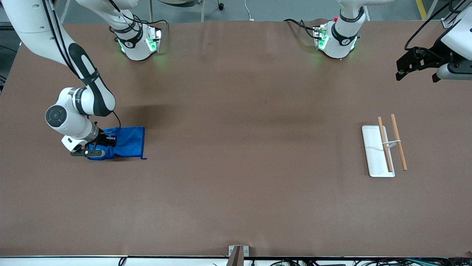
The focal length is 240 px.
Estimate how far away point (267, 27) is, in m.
1.359
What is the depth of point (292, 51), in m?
1.307
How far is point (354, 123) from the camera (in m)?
1.154
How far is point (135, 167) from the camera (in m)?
1.101
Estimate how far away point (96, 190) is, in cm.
106.6
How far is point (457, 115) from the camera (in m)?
1.157
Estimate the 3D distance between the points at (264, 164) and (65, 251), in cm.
89.5
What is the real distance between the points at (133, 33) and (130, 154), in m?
0.580
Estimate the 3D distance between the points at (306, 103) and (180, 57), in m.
0.716
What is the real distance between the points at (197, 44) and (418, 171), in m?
1.250
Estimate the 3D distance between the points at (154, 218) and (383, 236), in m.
0.950
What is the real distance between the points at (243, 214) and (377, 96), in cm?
88.1
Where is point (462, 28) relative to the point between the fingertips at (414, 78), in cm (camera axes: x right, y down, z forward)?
-6.2, -4.4, -19.9
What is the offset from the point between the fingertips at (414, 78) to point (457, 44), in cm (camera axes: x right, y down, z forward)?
-7.2, -1.6, -20.0
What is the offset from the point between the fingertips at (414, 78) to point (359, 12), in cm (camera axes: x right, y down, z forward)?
5.6, -36.9, 39.4
